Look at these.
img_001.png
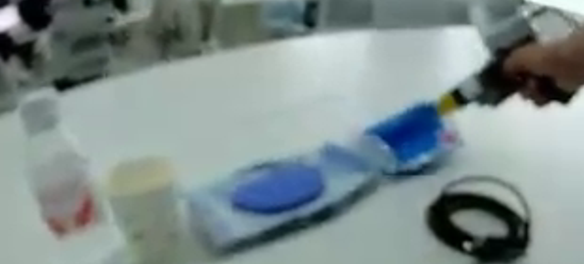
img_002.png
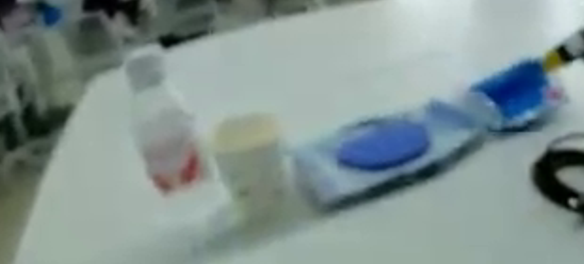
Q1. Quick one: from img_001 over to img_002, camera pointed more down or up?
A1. down

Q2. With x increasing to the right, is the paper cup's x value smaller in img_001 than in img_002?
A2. yes

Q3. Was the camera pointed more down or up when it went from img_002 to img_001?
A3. up

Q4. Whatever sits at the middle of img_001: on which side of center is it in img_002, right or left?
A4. right

